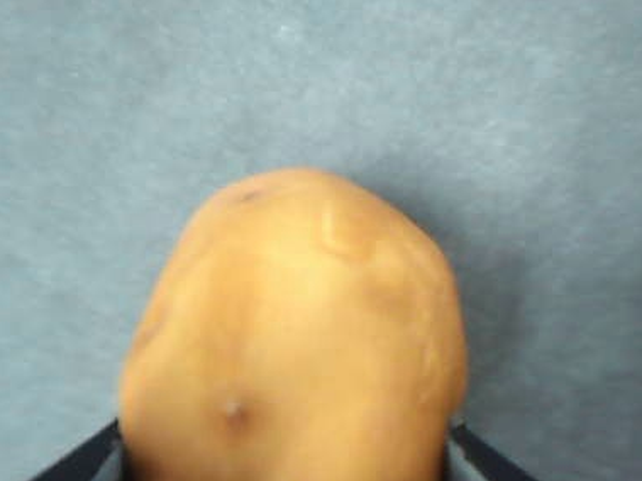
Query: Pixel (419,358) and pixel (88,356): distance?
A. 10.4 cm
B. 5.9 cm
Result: A
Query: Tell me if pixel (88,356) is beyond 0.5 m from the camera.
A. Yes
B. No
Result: B
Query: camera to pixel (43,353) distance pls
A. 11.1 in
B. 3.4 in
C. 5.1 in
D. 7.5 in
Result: D
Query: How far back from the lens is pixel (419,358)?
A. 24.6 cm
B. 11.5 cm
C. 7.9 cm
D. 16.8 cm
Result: B
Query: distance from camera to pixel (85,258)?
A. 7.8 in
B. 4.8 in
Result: A
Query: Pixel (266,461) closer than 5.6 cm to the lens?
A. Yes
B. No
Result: B
